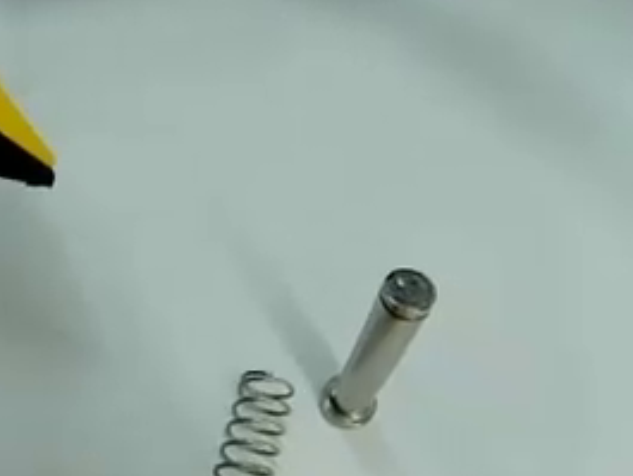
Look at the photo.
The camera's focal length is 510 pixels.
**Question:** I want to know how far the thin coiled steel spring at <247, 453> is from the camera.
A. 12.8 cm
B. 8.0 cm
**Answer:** A.

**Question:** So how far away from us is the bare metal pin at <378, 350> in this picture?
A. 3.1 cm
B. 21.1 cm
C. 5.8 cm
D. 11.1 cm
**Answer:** D.

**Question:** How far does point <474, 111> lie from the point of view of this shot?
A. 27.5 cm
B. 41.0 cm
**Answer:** A.

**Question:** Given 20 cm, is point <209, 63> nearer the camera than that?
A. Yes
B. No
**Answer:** B.

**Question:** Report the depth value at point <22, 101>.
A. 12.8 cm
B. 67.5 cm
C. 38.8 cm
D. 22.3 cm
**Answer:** D.

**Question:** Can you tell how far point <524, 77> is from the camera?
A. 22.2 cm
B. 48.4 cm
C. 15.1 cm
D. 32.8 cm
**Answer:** D.

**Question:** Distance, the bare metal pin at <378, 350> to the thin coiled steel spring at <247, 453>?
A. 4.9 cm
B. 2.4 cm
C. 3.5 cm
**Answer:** A.

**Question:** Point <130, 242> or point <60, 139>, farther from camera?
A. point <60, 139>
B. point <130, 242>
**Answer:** A.

